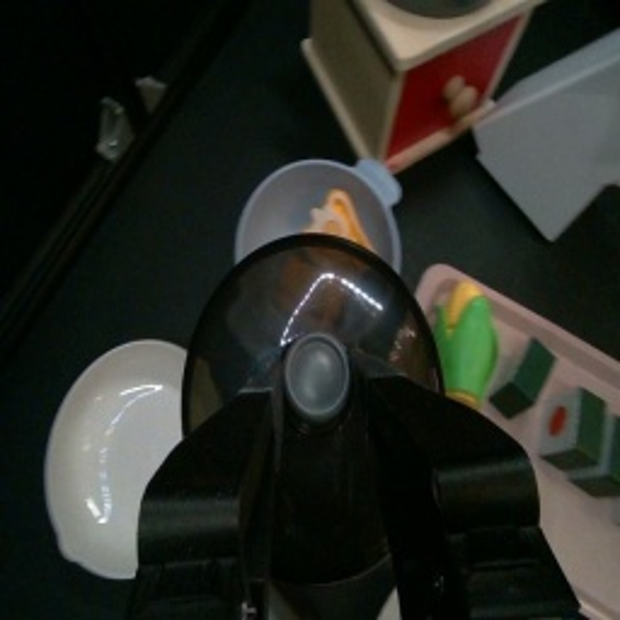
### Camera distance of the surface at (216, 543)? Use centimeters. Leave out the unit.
6.9

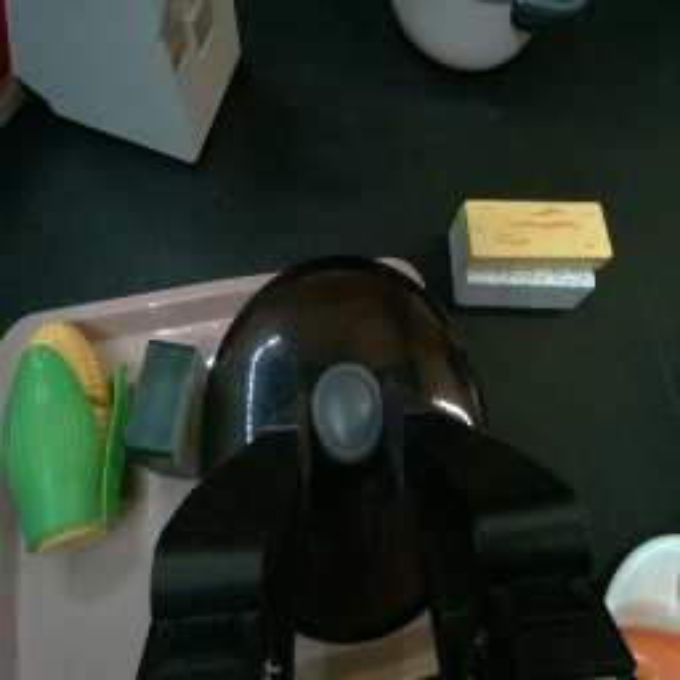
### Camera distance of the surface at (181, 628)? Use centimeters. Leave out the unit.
6.9

